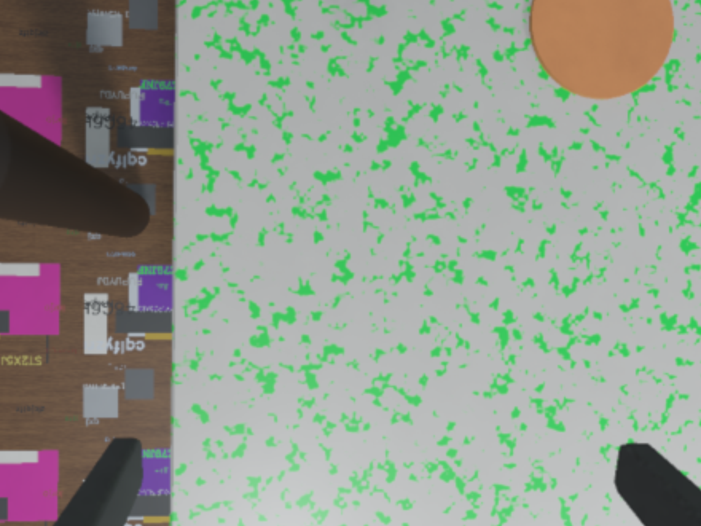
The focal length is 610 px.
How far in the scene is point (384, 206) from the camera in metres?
0.395

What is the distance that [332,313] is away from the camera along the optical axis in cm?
39.0

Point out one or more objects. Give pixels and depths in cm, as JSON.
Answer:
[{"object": "coaster", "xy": [601, 23], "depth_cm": 41.6}]

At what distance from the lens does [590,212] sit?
0.420 metres

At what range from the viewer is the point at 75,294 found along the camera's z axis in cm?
110.6

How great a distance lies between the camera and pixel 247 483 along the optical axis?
1.251 feet

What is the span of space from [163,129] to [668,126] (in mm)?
918

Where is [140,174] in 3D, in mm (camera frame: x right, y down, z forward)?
(-398, -167, 1126)

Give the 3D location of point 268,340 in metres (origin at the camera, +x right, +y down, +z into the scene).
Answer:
(-0.053, 0.049, 0.383)

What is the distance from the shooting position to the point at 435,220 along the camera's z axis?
401 mm

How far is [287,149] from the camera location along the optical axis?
0.384 meters

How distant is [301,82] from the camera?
0.385 m

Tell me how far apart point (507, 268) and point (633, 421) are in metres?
0.135
